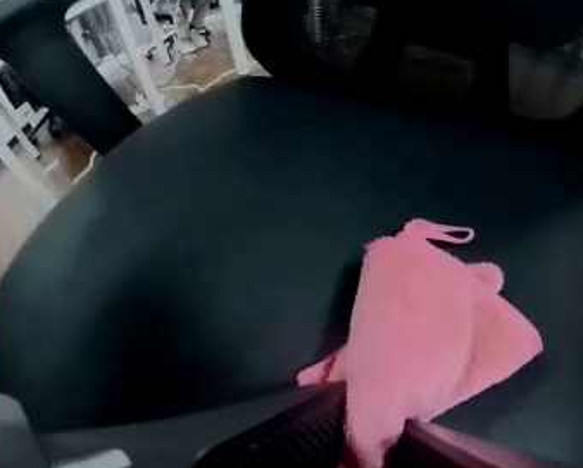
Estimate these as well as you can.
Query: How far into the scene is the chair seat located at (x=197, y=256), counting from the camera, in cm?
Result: 16.1 centimeters
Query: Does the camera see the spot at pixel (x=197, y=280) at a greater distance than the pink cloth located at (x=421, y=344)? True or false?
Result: true
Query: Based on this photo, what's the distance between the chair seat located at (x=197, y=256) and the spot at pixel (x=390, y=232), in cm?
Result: 11.6 centimeters
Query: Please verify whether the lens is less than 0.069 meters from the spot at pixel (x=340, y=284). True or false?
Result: false
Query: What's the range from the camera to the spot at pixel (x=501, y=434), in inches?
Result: 2.6 inches
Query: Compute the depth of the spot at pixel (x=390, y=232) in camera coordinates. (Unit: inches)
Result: 5.6 inches
